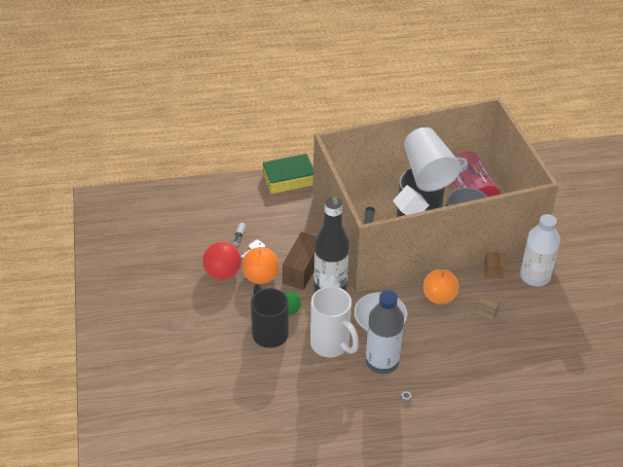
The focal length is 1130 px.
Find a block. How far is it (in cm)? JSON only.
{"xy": [410, 201], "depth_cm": 204.0}
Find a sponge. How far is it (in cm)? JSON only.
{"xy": [288, 173], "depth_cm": 223.9}
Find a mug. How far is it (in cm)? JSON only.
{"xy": [269, 316], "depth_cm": 191.9}
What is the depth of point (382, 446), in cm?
184.4
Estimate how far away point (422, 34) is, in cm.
370.4
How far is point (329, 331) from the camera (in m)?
1.92
